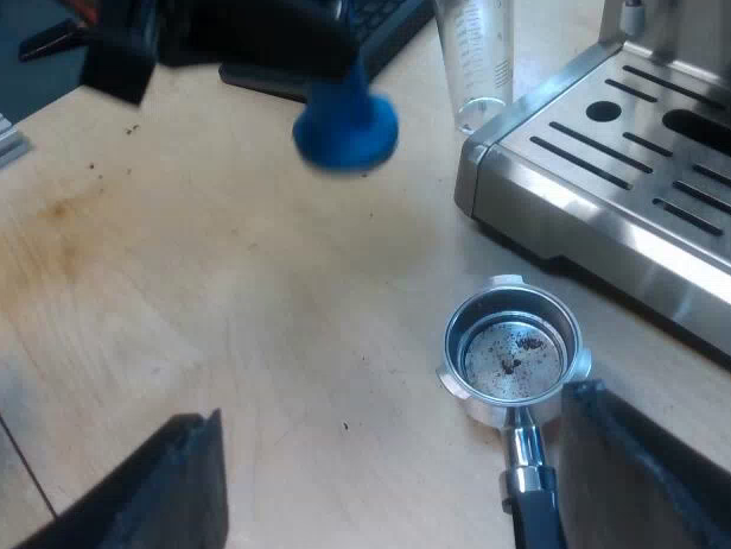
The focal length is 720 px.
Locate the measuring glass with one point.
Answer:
(472, 61)

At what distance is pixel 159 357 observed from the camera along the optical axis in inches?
16.80

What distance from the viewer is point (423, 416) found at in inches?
14.46

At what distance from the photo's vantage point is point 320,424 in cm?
37.6

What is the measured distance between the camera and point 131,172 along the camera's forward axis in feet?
1.803

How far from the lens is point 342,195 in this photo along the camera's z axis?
1.604 ft

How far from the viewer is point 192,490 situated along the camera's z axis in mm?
102

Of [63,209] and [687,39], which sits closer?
[687,39]

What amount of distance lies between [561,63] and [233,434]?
35.5 cm

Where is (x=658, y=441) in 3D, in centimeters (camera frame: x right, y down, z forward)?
(3.8, 2.2, 9.4)

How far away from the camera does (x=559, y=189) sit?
375 mm

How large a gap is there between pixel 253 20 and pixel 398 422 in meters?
0.202

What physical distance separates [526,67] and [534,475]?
0.342 m

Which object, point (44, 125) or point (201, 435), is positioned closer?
point (201, 435)

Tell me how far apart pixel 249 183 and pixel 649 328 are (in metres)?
0.285

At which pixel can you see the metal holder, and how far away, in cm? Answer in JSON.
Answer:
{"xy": [512, 352], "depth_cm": 32.8}

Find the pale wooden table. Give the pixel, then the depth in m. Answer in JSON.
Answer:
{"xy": [227, 288], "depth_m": 0.453}

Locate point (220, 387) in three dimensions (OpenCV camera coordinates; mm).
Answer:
(-81, 63, 404)

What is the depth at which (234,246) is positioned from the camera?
1.563ft
